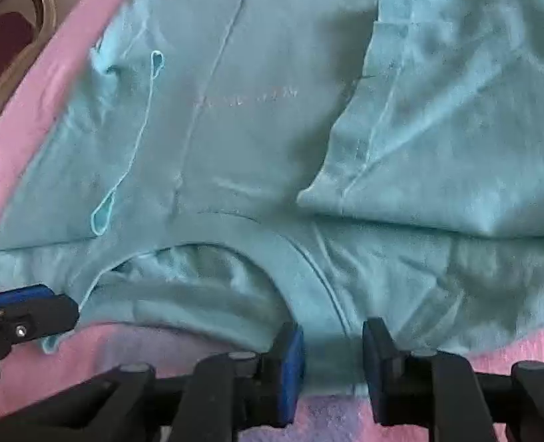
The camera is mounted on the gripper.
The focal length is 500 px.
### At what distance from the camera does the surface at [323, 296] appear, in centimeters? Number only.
18.5

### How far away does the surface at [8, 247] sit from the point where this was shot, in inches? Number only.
12.1

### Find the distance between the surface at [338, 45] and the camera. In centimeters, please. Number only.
26.4

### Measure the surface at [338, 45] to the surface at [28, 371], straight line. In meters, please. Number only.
0.251

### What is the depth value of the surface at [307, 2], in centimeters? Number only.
30.3

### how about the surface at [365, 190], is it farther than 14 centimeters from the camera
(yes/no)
yes

